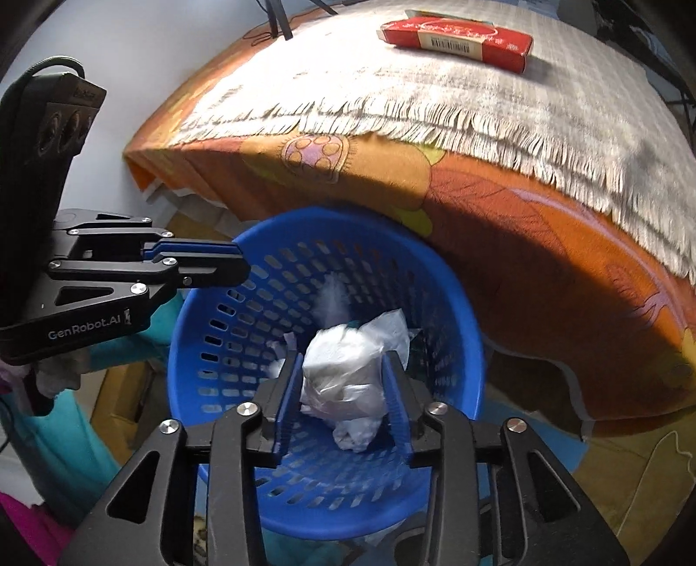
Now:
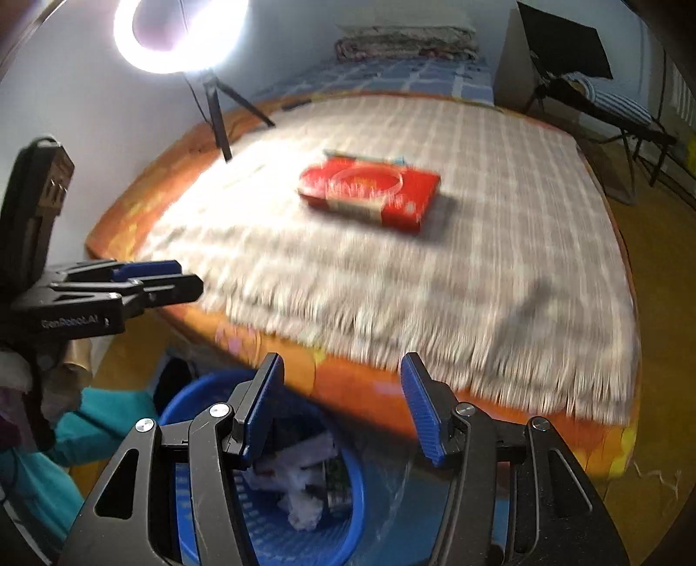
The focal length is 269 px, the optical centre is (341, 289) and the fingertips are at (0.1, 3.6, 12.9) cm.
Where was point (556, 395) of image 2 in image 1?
[679, 257]
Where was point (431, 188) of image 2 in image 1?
[528, 43]
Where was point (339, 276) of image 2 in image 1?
[445, 90]
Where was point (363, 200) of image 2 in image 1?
[460, 36]
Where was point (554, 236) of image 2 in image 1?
[644, 122]
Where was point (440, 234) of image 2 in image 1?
[543, 79]
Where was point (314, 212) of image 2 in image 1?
[403, 50]
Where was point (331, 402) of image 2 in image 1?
[456, 202]
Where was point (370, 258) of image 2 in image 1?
[478, 80]
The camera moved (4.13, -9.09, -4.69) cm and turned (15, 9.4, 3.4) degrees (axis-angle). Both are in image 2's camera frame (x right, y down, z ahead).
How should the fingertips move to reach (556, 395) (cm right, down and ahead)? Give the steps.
Same point in image 1: (679, 257)
Lens distortion: too large to triangulate
Depth ≈ 14.2 cm
Right of the camera ≈ 16.1 cm
Down from the camera ≈ 7.9 cm
Offset = (right, down, depth) − fingertips = (16.1, 7.9, 14.2) − (0.1, 3.6, 12.9) = (16.0, 4.3, 1.3) cm
Is that point where the fingertips would close? no
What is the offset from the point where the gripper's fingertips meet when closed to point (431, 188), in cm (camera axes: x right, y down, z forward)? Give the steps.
Same point in image 1: (528, 43)
Lens distortion: too large to triangulate
Depth ≈ 23.3 cm
Right of the camera ≈ 8.5 cm
Down from the camera ≈ -9.6 cm
Offset = (right, down, depth) − fingertips = (8.5, -9.6, 23.3) − (0.1, 3.6, 12.9) = (8.4, -13.2, 10.4) cm
Is that point where the fingertips would close? no
